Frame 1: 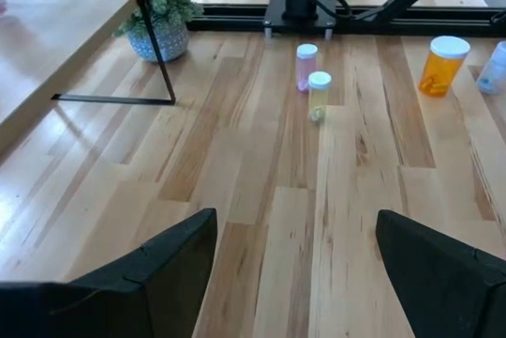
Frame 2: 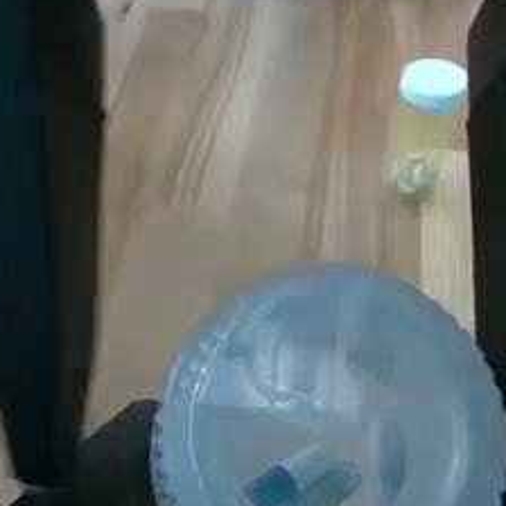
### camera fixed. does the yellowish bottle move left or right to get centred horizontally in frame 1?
Left

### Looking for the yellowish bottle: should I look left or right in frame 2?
Right

